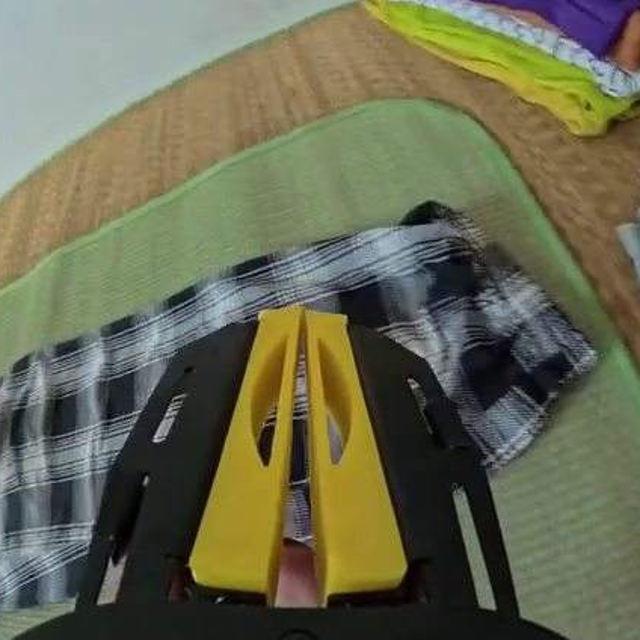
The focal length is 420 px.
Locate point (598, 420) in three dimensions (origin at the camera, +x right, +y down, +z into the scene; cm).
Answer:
(13.7, 4.8, 17.9)

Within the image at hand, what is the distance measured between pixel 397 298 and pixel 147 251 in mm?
231

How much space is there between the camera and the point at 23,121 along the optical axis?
1.579 ft

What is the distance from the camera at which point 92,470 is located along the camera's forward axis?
266 mm

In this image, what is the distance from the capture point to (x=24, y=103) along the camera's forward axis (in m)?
0.462

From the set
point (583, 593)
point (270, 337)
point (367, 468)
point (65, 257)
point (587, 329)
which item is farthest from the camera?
point (65, 257)

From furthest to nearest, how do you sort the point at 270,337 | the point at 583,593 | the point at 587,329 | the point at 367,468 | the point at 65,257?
1. the point at 65,257
2. the point at 587,329
3. the point at 583,593
4. the point at 270,337
5. the point at 367,468

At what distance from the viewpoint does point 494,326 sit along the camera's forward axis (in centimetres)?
21.1

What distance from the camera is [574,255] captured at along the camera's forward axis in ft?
0.730

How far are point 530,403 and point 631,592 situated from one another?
0.343 feet

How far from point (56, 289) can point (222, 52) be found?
1.197ft

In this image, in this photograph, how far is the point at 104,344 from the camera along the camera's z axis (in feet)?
1.039

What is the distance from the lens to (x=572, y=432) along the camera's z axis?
18.1 cm

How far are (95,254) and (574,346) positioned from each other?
405 millimetres

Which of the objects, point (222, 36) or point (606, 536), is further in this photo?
point (222, 36)

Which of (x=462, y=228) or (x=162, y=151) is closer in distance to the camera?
(x=462, y=228)

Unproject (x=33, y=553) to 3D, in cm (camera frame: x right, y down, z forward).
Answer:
(-21.7, 17.9, 24.8)

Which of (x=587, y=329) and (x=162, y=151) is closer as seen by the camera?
(x=587, y=329)

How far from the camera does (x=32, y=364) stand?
1.106ft

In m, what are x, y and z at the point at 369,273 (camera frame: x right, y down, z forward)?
(0.030, -0.028, 0.258)

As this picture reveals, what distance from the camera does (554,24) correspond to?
210mm

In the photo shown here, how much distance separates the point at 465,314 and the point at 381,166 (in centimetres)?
14.3

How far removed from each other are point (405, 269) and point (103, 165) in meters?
0.414
